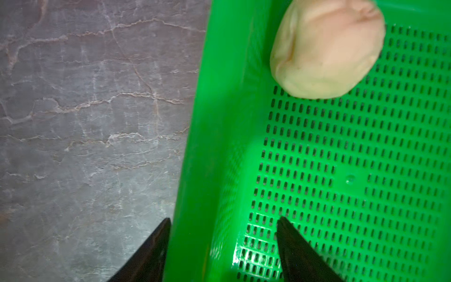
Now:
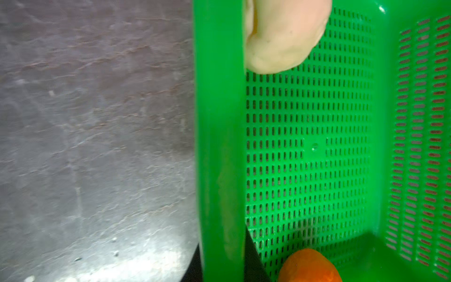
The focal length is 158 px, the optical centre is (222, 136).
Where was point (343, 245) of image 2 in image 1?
out of view
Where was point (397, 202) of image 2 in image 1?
out of view
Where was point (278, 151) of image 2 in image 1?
moved
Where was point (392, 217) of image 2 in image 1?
out of view
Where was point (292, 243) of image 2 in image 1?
out of view
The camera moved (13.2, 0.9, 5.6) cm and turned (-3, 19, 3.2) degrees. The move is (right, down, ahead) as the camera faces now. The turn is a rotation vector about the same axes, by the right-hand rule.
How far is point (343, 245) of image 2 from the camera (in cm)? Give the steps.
Match in image 1: out of view, so can't triangulate
Depth ~ 16.3 cm
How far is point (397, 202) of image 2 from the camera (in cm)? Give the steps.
Match in image 1: out of view, so can't triangulate
Depth ~ 16.5 cm
